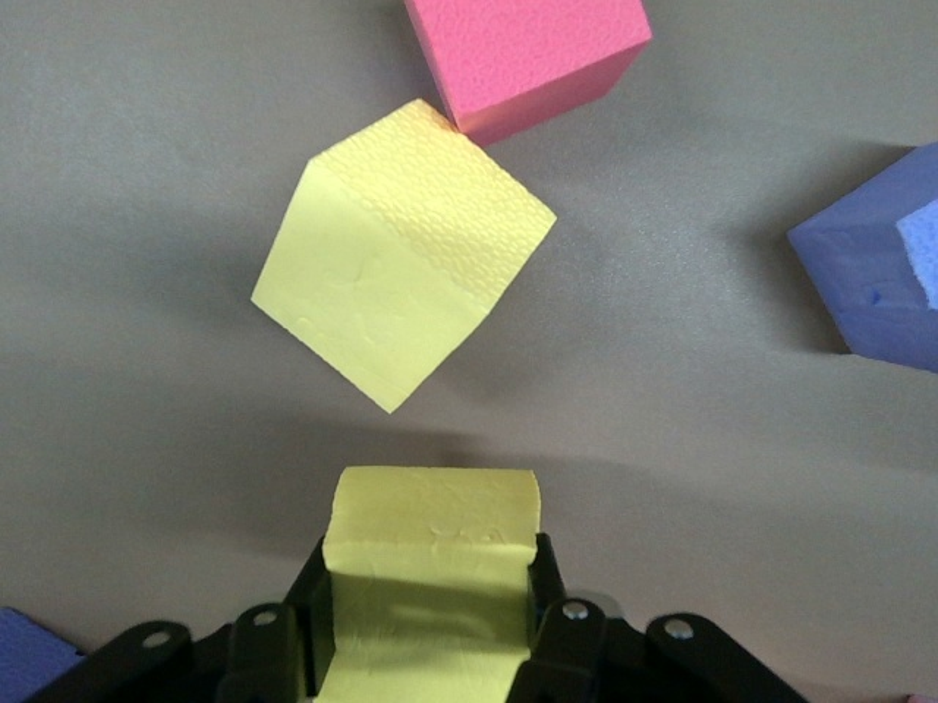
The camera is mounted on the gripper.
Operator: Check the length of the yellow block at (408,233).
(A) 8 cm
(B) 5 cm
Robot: (A) 8 cm
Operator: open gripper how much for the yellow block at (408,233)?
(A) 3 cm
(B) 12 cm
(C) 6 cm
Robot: (C) 6 cm
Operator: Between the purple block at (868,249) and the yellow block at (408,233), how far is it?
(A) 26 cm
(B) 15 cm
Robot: (B) 15 cm
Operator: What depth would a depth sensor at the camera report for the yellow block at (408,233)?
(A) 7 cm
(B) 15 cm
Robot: (B) 15 cm
